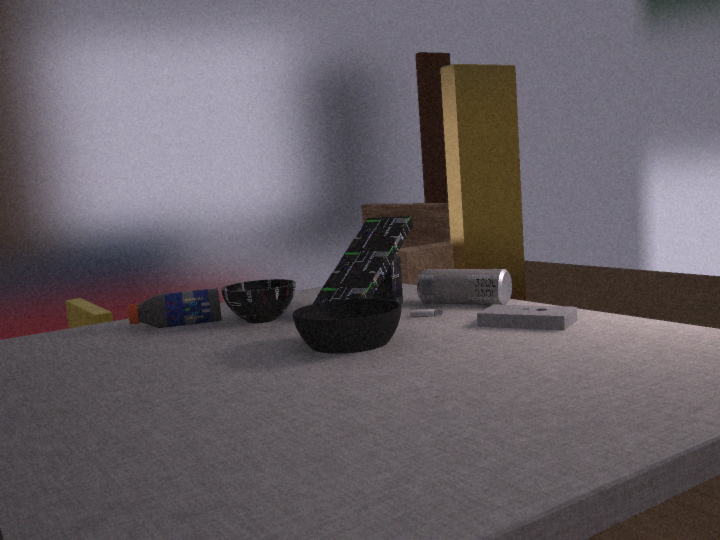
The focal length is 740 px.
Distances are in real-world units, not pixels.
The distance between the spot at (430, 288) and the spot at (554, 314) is 24.3 cm.
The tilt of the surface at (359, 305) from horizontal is 80 deg.
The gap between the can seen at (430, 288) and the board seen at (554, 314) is 6.1 cm.
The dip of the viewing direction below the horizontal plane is 7 deg.
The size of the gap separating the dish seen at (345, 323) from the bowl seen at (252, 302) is 11.6 cm.
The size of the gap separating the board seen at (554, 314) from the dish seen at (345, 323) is 10.5 cm.
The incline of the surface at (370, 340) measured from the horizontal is 60 deg.
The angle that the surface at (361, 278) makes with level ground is 33 deg.
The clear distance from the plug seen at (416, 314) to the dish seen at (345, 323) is 9.5 cm.
